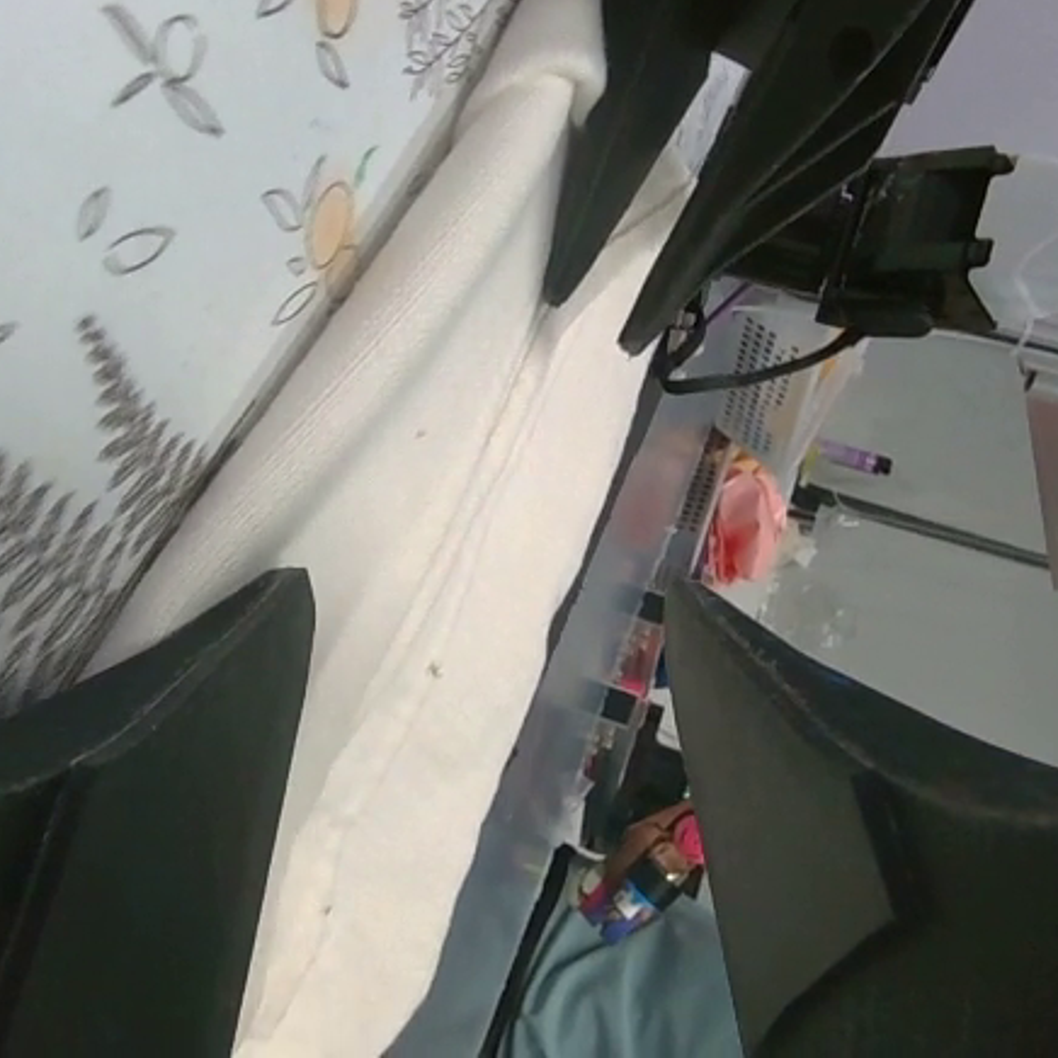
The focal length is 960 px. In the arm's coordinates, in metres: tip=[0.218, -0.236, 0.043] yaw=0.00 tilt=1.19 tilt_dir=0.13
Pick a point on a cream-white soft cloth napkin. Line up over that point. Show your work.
Cream-white soft cloth napkin: pixel (430, 462)
Where the gripper would land: (330, 550)
Error right in the picture ~ 0.032 m
Error up in the picture ~ -0.006 m (as if seen from straight overhead; perspective puts the point's pixel above the landing spot)
Picture right, in the arm's axes = (cos(yaw), sin(yaw)) = (cos(0.00), sin(0.00)) = (1.000, 0.000)
Picture up, in the arm's axes = (-sin(yaw), cos(yaw)) = (0.000, 1.000)
Move = error right * picture right + error up * picture up = 0.032 * (1.000, 0.000) + (-0.006) * (0.000, 1.000) = (0.032, -0.006) m
Goal = tip + move = (0.218, -0.236) + (0.032, -0.006) = (0.250, -0.242) m
Distance to move = sqrt(0.032**2 + (-0.006)**2) = 0.033 m
Lined up before moving (within 0.02 m)? 0.033 >= 0.02, so no
